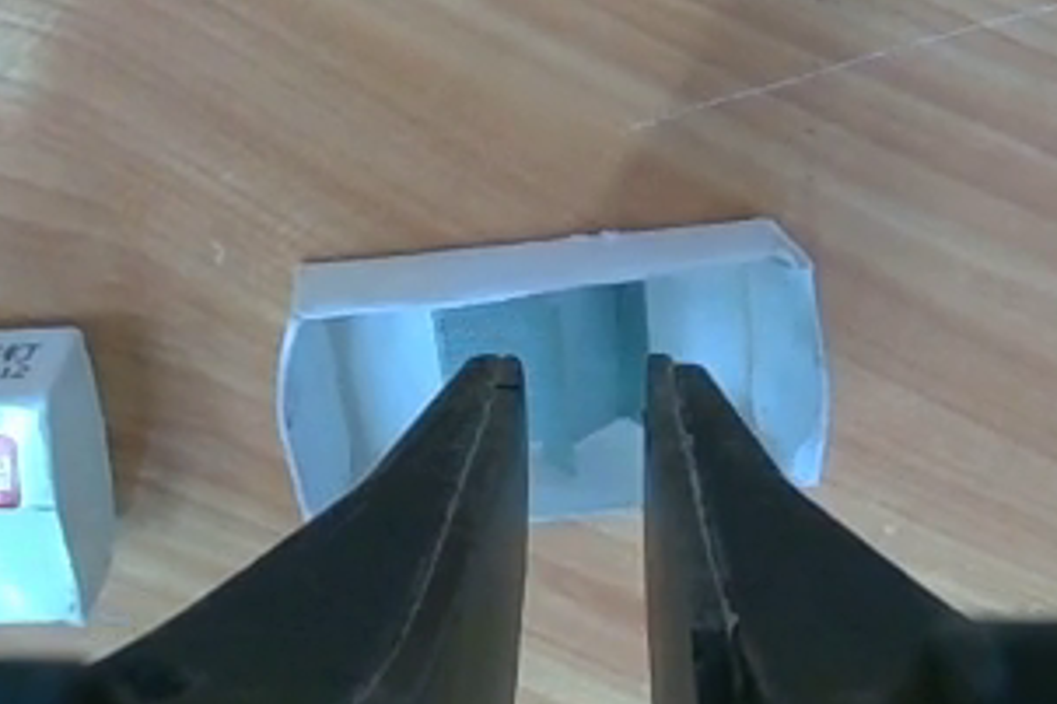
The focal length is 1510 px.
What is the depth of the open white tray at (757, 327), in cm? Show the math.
Real span: about 3.4 cm
Opposite edges: (537, 242), (565, 521)
Span in pixels = sqrt((565 - 537)^2 + (521 - 242)^2) = 280 px
Depth = focal length * real span / span in pixels = 1510 * 3.4 / 280 = 18.3 cm
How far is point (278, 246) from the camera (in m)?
0.171
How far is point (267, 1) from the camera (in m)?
0.159
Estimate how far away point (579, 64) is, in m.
0.165
